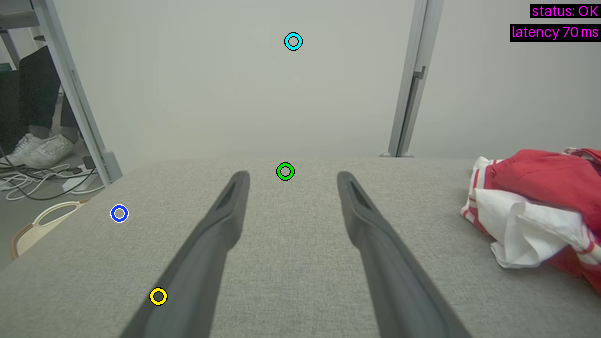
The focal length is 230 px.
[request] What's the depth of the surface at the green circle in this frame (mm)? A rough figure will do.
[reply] 394 mm
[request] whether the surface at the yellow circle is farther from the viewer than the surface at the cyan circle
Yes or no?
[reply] no
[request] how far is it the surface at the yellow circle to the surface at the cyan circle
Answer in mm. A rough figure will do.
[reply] 646 mm
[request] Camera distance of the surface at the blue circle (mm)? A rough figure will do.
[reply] 304 mm
